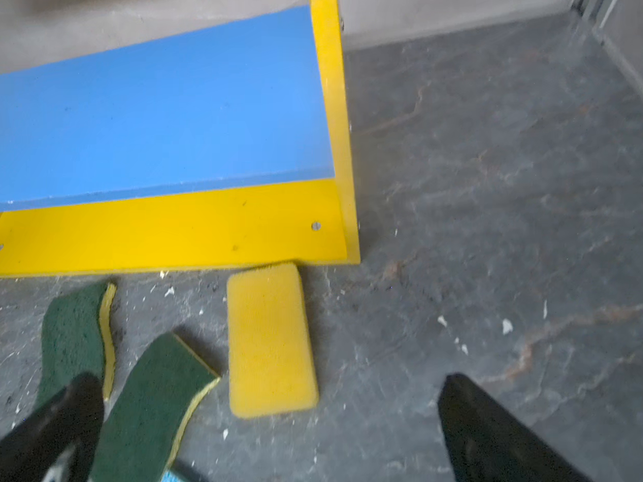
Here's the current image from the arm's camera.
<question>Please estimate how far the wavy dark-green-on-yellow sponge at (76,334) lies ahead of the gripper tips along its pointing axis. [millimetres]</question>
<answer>The approach depth from the fingertips to the wavy dark-green-on-yellow sponge at (76,334) is about 187mm.</answer>
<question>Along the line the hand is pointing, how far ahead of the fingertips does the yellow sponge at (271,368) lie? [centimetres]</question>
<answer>Looking down the gripper's axis, the fingertips are behind the yellow sponge at (271,368) by 13.0cm.</answer>
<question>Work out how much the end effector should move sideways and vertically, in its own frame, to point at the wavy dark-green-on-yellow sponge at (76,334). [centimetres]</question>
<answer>In the gripper frame, pointing the fingers straight at the wavy dark-green-on-yellow sponge at (76,334) calls for a shift of 20.4cm left and 19.0cm down.</answer>
